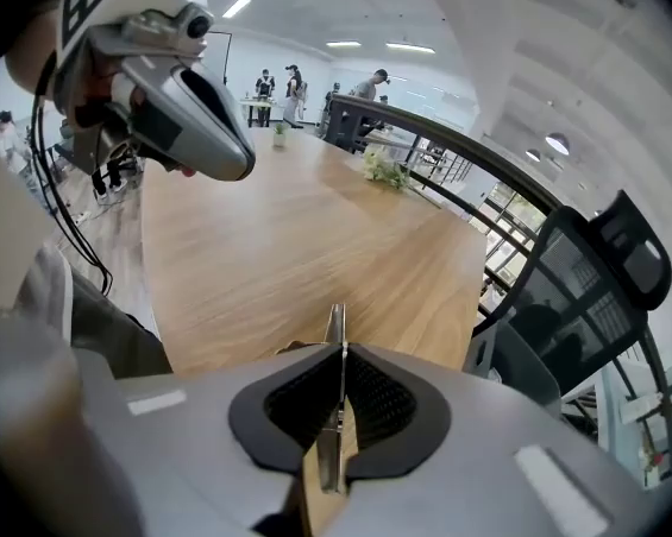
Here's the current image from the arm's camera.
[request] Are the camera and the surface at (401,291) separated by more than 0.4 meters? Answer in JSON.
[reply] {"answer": false}
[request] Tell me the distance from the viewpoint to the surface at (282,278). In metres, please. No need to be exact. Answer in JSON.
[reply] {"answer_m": 0.23}
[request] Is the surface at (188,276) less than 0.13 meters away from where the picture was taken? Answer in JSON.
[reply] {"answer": false}
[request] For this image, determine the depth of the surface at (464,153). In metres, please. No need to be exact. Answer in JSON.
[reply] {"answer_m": 0.51}
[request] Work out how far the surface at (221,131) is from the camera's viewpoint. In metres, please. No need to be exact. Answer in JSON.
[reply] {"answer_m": 0.09}
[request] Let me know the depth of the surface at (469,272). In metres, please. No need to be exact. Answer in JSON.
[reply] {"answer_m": 0.34}
